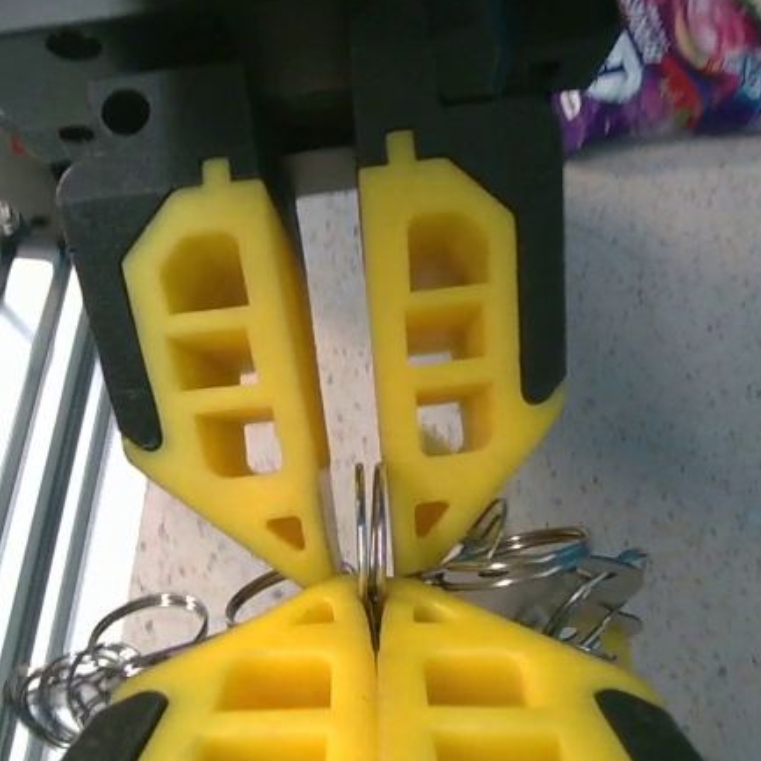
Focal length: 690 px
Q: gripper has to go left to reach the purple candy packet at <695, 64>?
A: no
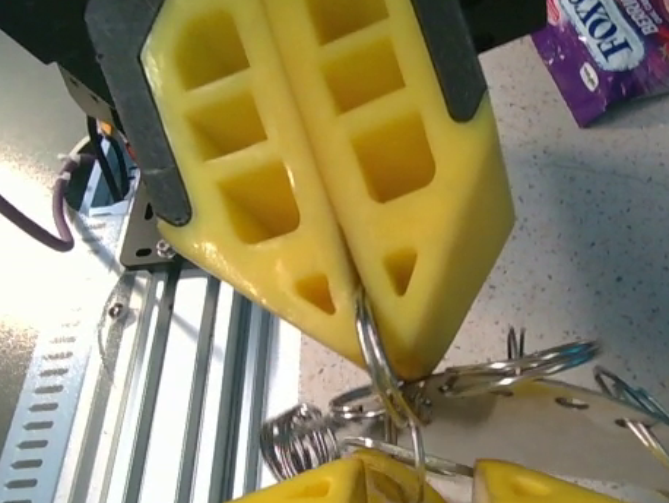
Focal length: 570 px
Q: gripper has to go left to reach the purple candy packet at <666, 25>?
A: no
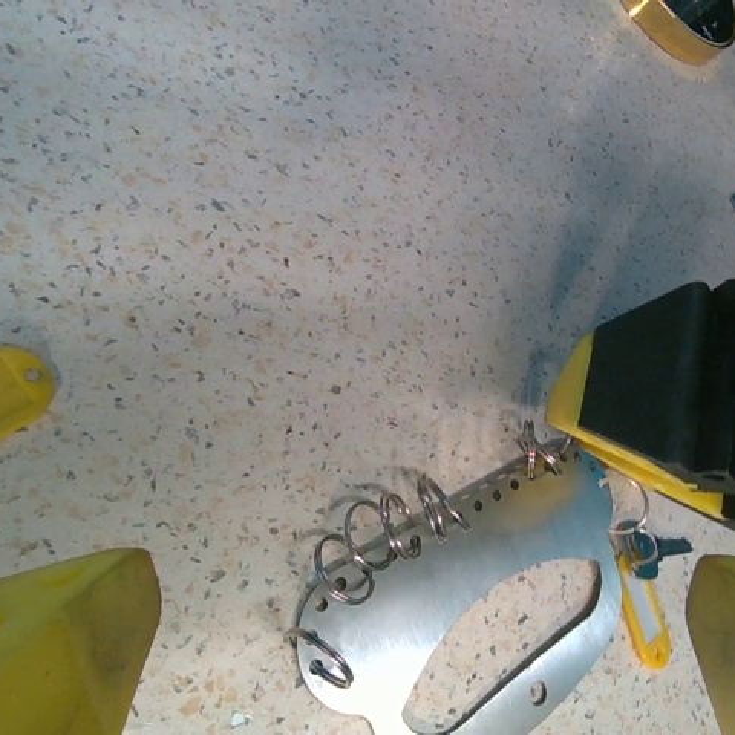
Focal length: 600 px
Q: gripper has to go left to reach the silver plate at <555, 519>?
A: no
